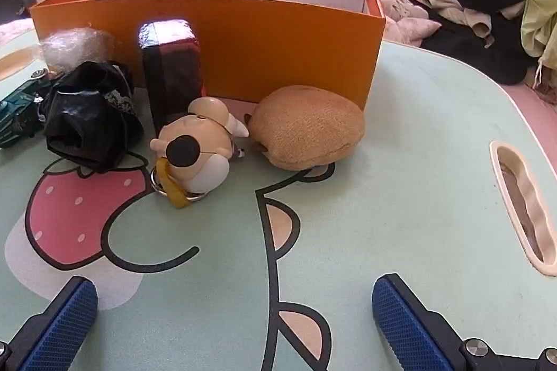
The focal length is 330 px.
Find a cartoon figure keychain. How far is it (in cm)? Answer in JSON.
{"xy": [196, 153], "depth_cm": 12.6}
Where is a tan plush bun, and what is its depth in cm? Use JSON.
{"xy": [308, 135], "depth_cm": 13.6}
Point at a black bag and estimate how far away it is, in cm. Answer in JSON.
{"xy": [91, 121], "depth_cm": 13.4}
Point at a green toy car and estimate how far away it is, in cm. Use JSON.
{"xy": [15, 114], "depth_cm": 16.1}
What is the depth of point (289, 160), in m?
0.14
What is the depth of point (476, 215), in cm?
13.5
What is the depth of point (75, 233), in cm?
13.3
